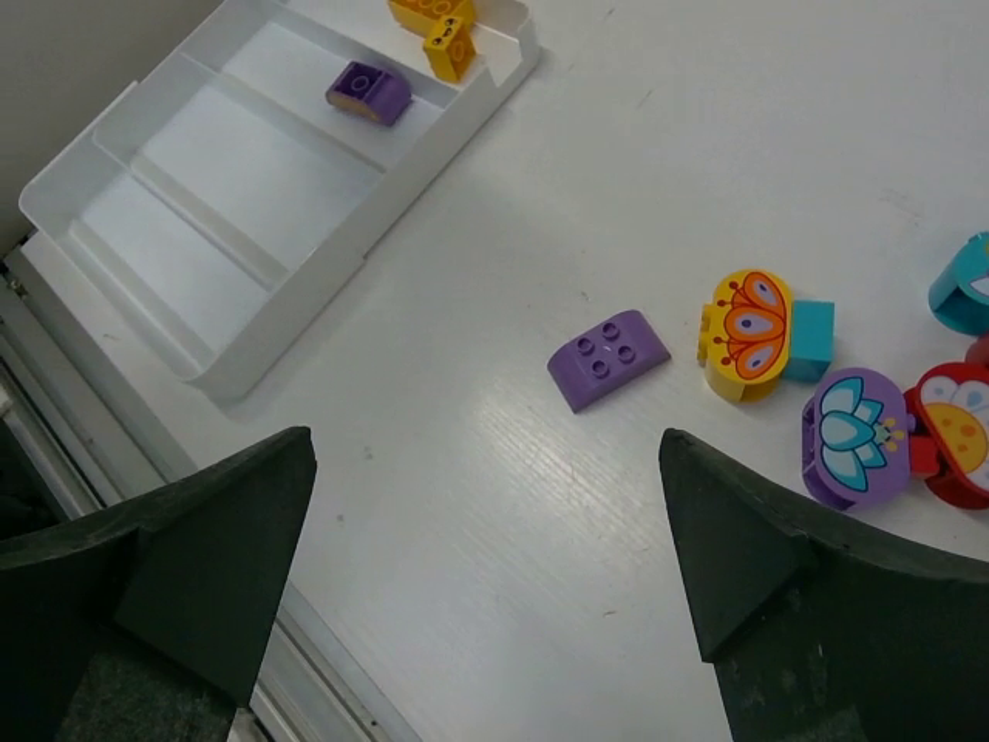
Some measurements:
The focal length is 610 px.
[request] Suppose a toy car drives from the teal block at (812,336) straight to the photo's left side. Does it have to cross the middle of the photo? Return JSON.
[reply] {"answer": "yes"}
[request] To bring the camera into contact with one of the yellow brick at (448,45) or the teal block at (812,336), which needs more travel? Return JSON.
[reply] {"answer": "the yellow brick"}
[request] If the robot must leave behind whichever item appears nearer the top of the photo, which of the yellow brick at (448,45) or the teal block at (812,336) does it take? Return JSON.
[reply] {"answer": "the teal block"}
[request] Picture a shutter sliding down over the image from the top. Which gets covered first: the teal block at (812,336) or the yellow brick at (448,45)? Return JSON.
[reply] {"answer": "the yellow brick"}
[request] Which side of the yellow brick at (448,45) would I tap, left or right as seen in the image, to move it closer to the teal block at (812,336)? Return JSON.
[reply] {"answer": "left"}
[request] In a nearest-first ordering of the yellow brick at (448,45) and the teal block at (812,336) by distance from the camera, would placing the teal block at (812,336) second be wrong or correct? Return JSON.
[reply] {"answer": "wrong"}
